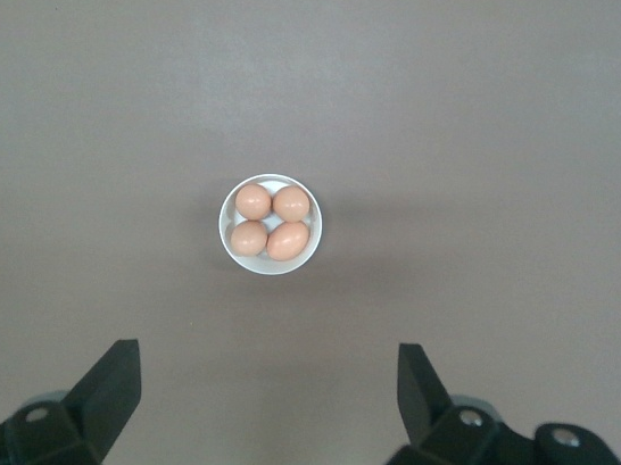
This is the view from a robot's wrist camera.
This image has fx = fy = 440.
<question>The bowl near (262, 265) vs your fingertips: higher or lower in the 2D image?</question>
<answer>Higher.</answer>
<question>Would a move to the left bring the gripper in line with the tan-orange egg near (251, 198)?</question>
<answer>Yes.</answer>
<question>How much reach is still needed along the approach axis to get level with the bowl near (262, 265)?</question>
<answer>35.2 centimetres.</answer>
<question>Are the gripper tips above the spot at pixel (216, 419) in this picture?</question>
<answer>Yes.</answer>
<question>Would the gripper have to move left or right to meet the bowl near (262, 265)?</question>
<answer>Left.</answer>
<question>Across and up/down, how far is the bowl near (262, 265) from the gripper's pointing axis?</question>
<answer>Left: 3.3 centimetres, down: 6.6 centimetres.</answer>
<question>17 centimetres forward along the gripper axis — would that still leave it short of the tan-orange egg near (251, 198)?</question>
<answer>Yes.</answer>
